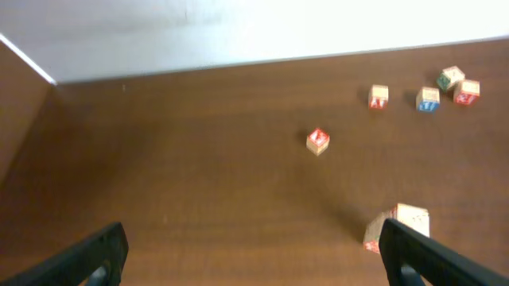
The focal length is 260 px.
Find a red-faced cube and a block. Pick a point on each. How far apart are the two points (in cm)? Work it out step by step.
Red-faced cube: pixel (467, 91), depth ≈ 49.1 cm
Block: pixel (316, 142), depth ≈ 47.1 cm
Offset in the image plane ≈ 31.1 cm
Depth offset = 49.1 - 47.1 = 2.0 cm
Total distance = √(offset in the image plane² + depth offset²) = √(31.1² + 2.0²) = 31.2 cm
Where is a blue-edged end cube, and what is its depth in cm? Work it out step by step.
Position in the image: (428, 96)
Edge pixels: (427, 87), (427, 111)
Span in pixels = 111 - 87 = 24 px
Physical span ≈ 4.7 cm
Distance = focal length × physical span / span in pixels = 260 × 4.7 / 24 = 50.9 cm
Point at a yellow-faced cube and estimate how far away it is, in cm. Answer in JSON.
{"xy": [451, 76], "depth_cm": 51.3}
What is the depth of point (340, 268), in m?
0.39
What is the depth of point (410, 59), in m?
0.59
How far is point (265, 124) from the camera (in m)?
0.54
